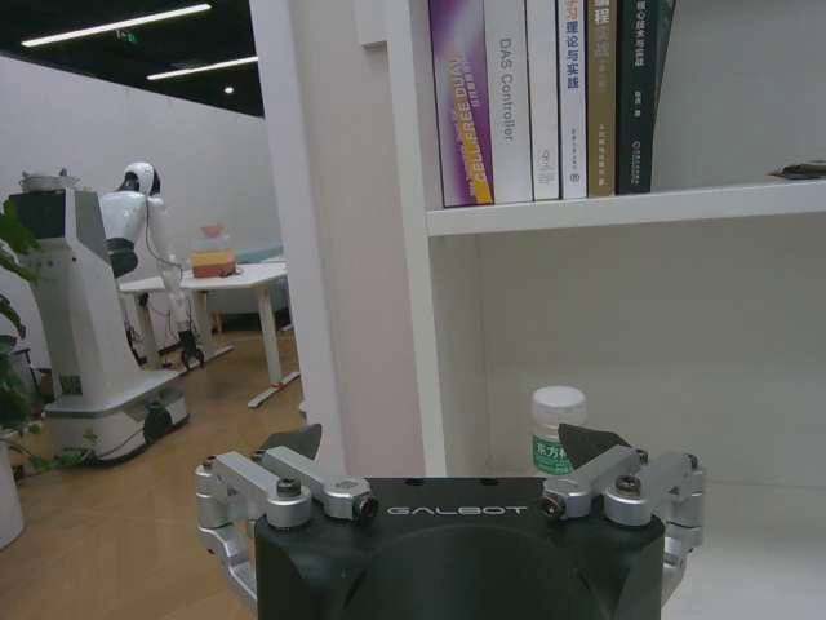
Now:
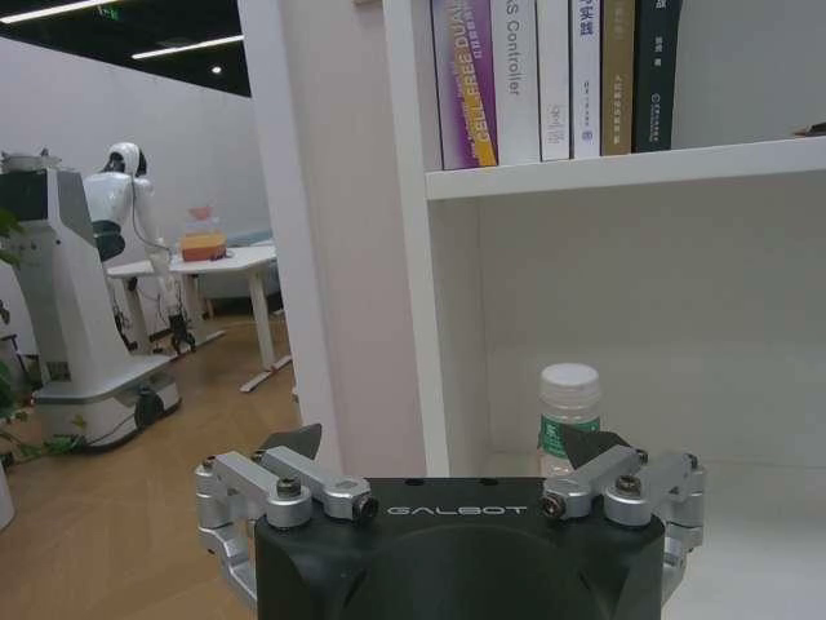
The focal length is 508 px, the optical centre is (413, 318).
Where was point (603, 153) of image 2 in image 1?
[589, 194]
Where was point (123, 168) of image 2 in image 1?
[137, 187]
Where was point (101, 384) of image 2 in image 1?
[111, 398]
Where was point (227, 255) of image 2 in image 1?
[237, 271]
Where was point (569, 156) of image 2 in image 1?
[559, 197]
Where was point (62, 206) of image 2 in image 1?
[79, 224]
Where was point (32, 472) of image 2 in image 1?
[42, 484]
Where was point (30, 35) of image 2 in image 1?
[50, 58]
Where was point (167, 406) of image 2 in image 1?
[175, 420]
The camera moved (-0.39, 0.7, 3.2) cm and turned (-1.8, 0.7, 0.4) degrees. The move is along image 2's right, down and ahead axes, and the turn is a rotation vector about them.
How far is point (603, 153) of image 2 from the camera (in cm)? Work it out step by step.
Match in image 1: (589, 194)
Lens distortion: small
With the camera's turn undone = (589, 194) rotated by (1.8, -0.7, -0.4) degrees = (583, 176)
Shift in y = 176 - 153 = 23 px
Pixels from centre = 176 - 318 = -142 px
Depth = (focal length × move down - pixels from centre × move ahead) / shift = (508 × 0.7 - (-142) × 3.2) / 23 = (355.6 - (-454.4)) / 23 = 810 / 23 = 35.2 cm
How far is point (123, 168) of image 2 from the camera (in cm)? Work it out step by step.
Match in image 1: (137, 187)
Lens distortion: small
With the camera's turn undone = (137, 187) rotated by (1.8, -0.7, -0.4) degrees = (125, 171)
Shift in y = 171 - 168 = 3 px, too small to triangulate
Estimated depth ≈ 254.3 cm
